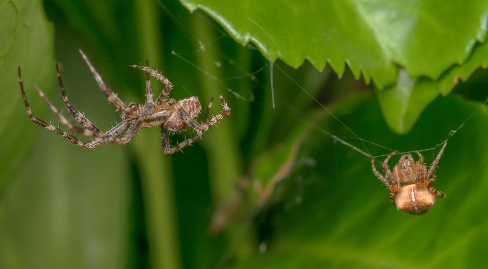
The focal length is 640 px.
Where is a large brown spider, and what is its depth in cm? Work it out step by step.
Pixel: (134, 114)
Endpoints: (26, 108), (227, 115)
Span in pixels = √((227 − 26)² + (115 − 108)²) = 201 px
Physical span ≈ 2.5 cm
Depth = focal length × physical span / span in pixels = 640 × 2.5 / 201 = 8.0 cm
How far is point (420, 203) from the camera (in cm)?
6.8
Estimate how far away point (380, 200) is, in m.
0.07
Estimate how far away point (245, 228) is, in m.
0.08
